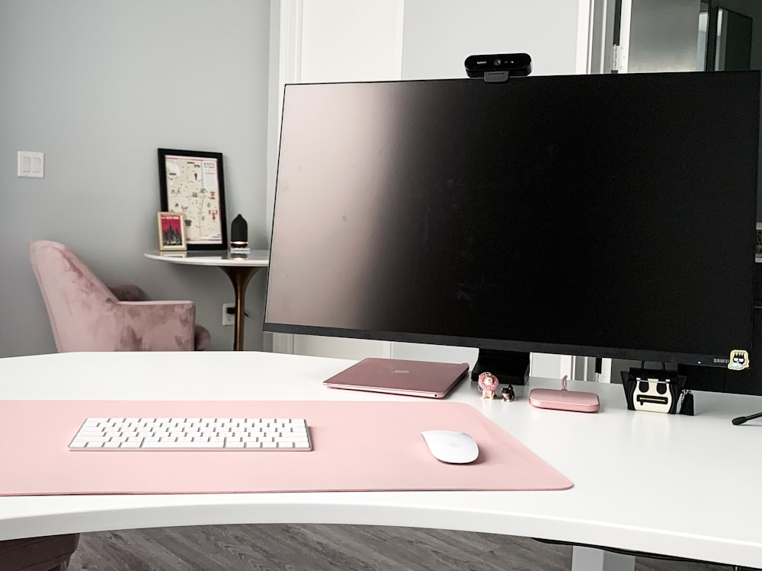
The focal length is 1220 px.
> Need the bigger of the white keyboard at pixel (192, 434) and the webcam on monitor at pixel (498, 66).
The white keyboard
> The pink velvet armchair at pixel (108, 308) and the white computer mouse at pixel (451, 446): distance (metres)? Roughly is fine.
2.2 metres
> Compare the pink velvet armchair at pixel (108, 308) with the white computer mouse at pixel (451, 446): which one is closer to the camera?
The white computer mouse
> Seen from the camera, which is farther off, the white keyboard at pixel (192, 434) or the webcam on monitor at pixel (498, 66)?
The webcam on monitor
